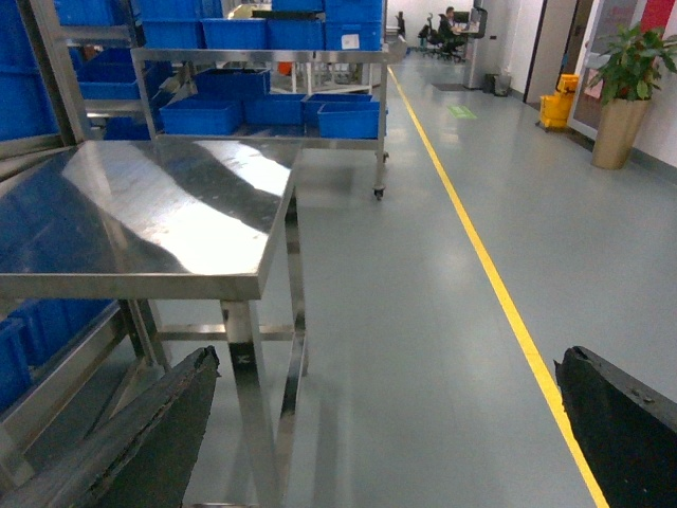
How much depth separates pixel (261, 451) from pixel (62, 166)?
6.5 in
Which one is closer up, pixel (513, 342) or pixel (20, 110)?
pixel (20, 110)
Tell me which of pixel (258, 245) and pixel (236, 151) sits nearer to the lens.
pixel (258, 245)
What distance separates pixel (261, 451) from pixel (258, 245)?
14.6 in
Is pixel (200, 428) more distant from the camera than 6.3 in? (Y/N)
N
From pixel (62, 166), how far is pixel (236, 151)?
14.1 in
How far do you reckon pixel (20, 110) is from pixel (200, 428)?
45.8 in
